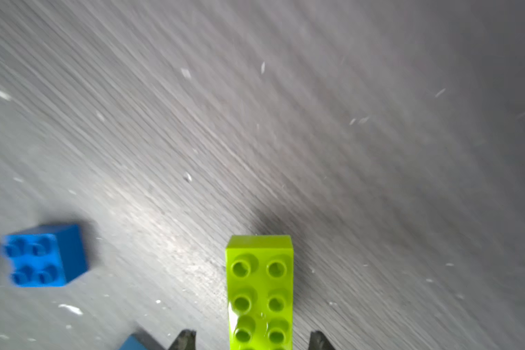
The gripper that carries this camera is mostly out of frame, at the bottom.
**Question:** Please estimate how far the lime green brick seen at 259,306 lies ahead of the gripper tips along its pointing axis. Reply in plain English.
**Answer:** The remaining forward travel before the fingers are even with the lime green brick seen at 259,306 is 1.5 cm.

